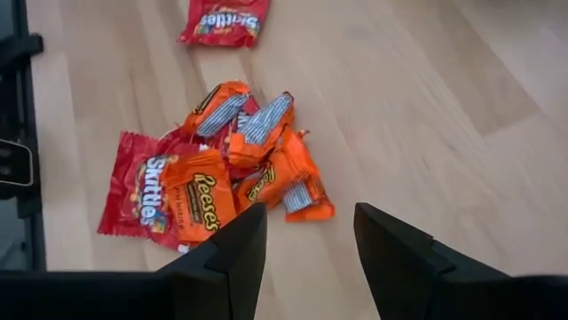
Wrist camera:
camera-nearest of the spot at <311, 89> and the spot at <510, 260>	The spot at <510, 260>.
camera-nearest of the spot at <61, 299> and the spot at <460, 67>	The spot at <61, 299>.
camera-nearest of the spot at <360, 291> and the spot at <455, 60>	The spot at <360, 291>.
